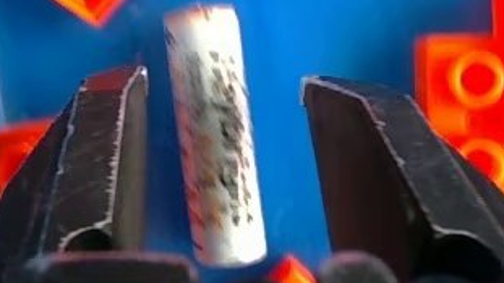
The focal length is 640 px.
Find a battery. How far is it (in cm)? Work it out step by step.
Location: (201, 33)
Opposite edges: (199, 5), (231, 266)
Apparent size = √((231 − 199)² + (266 − 5)²) = 263 px
Physical size ≈ 5.4 cm
Depth = focal length × physical size / apparent size = 640 × 5.4 / 263 = 13.1 cm
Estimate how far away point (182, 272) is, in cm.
6.2
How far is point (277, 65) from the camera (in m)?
0.14
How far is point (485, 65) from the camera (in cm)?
12.3
